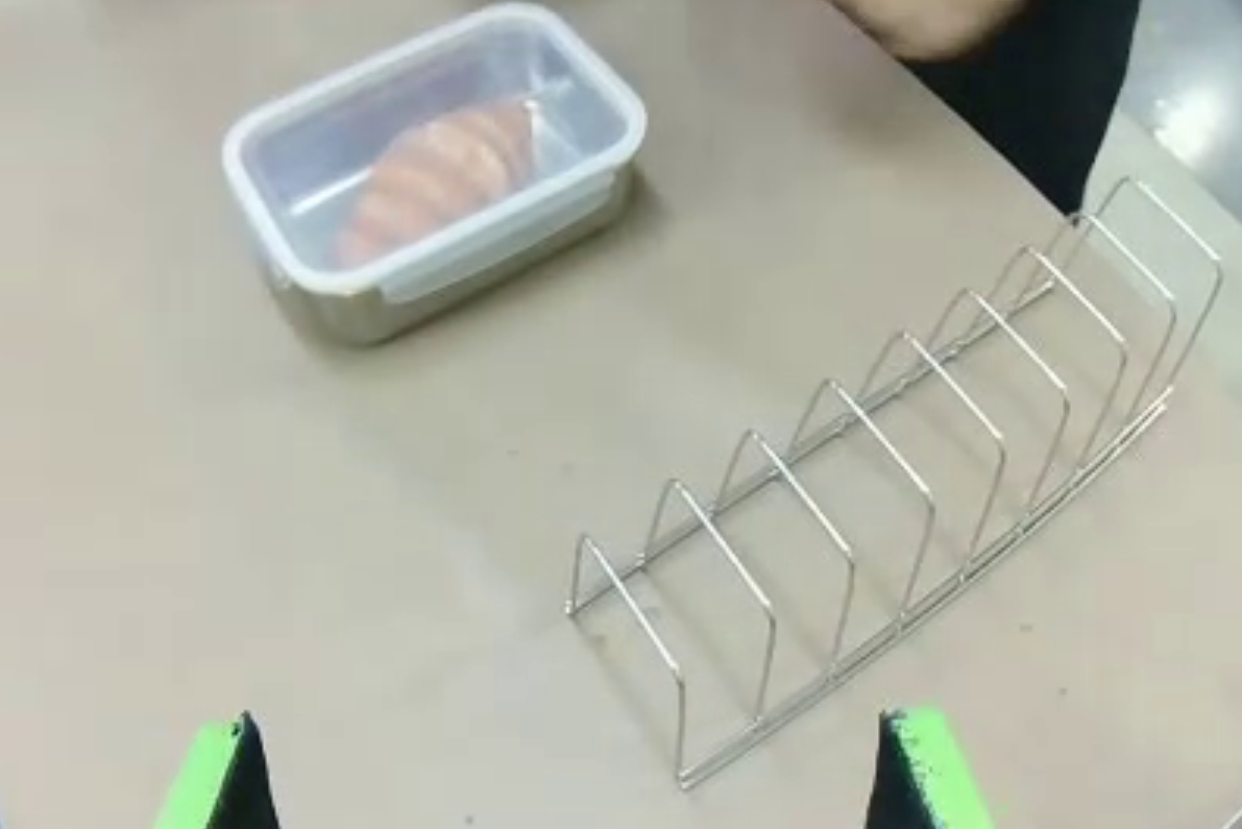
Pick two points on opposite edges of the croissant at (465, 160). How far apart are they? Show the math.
Real size ≈ 9.5 cm
Opposite edges: (352, 212), (529, 131)
Size in the image = √((529 - 352)² + (212 - 131)²) = 195 px
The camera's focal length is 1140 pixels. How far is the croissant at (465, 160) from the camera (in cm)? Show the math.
Distance = focal length × real size / size in the image = 1140 × 9.5 / 195 = 55.5 cm
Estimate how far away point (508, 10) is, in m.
0.57
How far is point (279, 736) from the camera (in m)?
0.46
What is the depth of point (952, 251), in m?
0.51
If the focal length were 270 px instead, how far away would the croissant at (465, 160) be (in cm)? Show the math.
Distance = focal length × real size / size in the image = 270 × 9.5 / 195 = 13.2 cm
